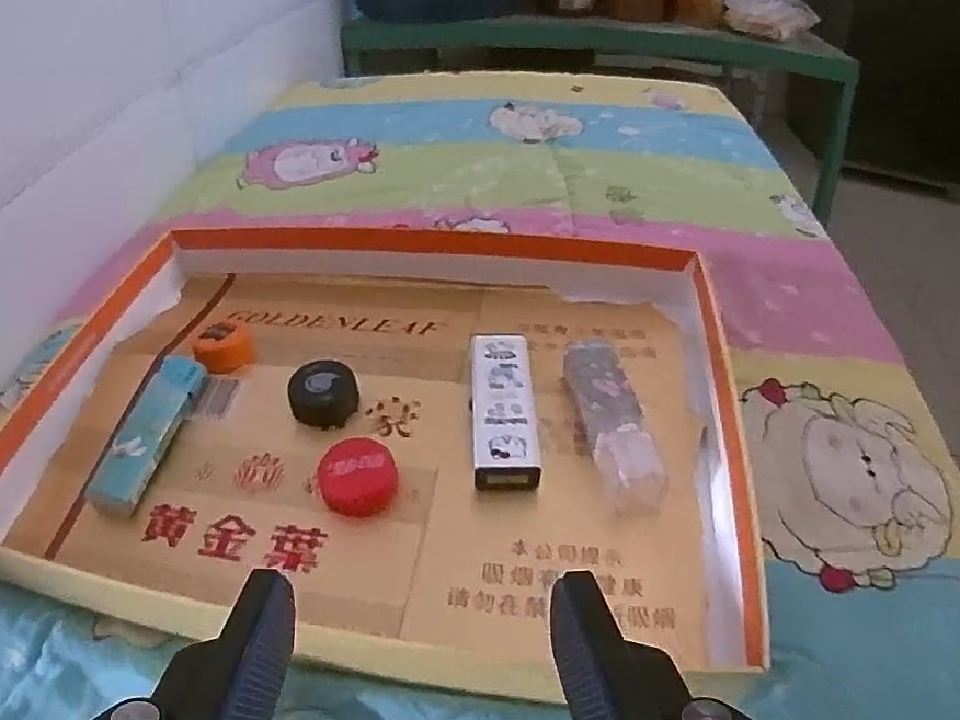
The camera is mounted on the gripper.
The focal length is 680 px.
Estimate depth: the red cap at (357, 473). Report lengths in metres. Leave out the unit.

0.247

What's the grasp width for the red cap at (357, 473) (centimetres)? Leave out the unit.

3.0

